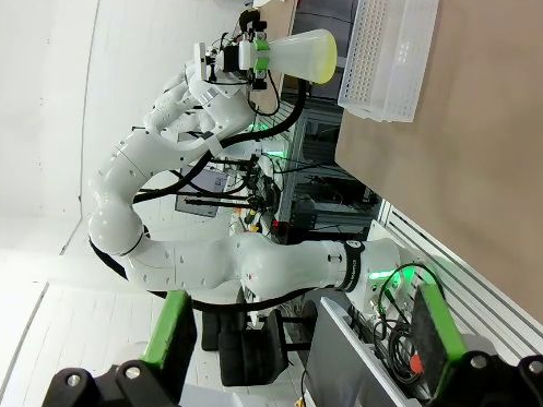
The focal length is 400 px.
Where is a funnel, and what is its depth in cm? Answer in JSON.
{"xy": [305, 55], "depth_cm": 67.5}
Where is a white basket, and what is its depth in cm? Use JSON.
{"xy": [400, 59], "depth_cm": 66.3}
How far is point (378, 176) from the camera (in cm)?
82.7
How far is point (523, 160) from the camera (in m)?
0.458
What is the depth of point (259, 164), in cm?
206.6
